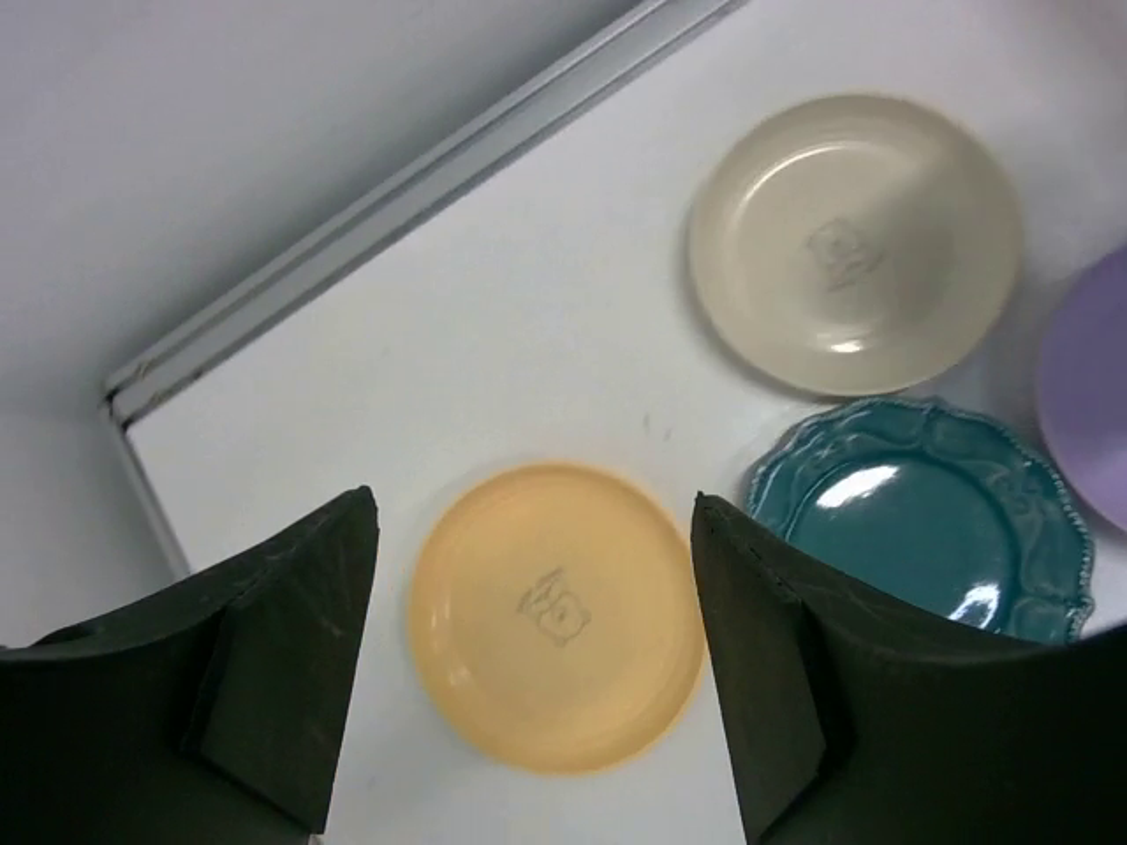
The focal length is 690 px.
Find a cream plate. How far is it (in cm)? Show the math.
Position in the image: (854, 229)
Edges: (731, 152), (979, 338)
Span in pixels = √((979 − 731)² + (338 − 152)²) = 310 px
Real span ≈ 19.8 cm
Distance = focal length × real span ÷ span in pixels = 690 × 19.8 ÷ 310 = 44.1 cm
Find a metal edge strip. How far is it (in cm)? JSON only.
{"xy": [643, 36], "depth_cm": 49.7}
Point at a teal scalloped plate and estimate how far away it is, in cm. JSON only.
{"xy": [918, 497], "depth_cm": 42.6}
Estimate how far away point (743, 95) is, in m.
0.48
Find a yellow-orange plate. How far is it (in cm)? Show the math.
Position in the image: (553, 620)
Edges: (525, 468), (581, 770)
Span in pixels = √((581 − 525)² + (770 − 468)²) = 307 px
Real span ≈ 19.5 cm
Distance = focal length × real span ÷ span in pixels = 690 × 19.5 ÷ 307 = 43.8 cm
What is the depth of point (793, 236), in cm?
45.7
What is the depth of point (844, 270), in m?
0.45
